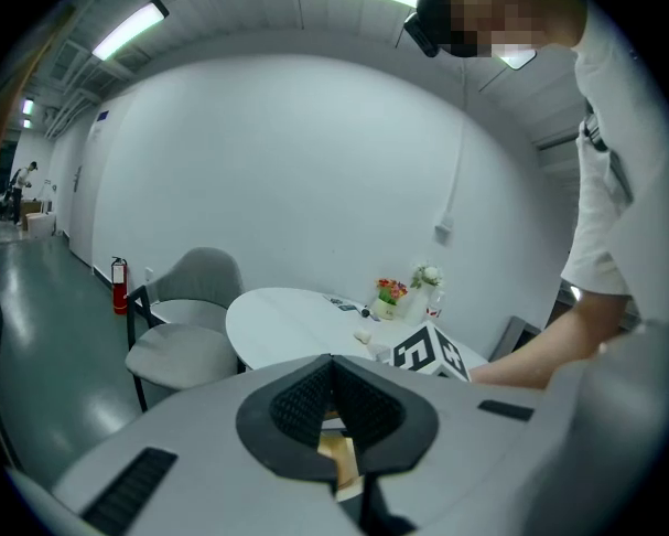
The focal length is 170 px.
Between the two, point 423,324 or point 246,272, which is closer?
point 423,324

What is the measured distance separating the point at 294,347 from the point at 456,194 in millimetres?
1136

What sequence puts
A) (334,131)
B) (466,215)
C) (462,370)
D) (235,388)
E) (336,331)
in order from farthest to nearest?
1. (466,215)
2. (334,131)
3. (336,331)
4. (462,370)
5. (235,388)

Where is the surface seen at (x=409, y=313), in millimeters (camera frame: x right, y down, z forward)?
(408, 247, 846)

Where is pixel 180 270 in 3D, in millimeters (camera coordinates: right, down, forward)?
(-729, 9, 614)

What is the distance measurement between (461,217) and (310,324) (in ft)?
3.366

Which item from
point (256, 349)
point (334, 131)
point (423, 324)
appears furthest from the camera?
point (334, 131)

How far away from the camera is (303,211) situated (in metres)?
0.814

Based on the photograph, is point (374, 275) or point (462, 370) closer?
point (462, 370)

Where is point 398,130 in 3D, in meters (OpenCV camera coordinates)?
(0.367, -0.780, 0.762)

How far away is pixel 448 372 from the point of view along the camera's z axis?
0.374 ft

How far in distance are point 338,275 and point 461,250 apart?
76.0 cm

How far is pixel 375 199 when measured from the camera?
81.9cm

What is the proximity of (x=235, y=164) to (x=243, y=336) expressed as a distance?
915 mm

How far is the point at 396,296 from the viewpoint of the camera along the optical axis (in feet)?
2.516

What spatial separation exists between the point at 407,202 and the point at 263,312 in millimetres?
856

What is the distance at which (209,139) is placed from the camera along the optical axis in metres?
0.718

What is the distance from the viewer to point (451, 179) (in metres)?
0.813

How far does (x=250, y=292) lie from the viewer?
55.1 cm

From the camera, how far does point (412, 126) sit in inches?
29.84

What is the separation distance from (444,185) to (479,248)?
462mm

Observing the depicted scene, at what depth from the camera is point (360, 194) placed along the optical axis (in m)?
0.813

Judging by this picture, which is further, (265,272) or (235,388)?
(265,272)
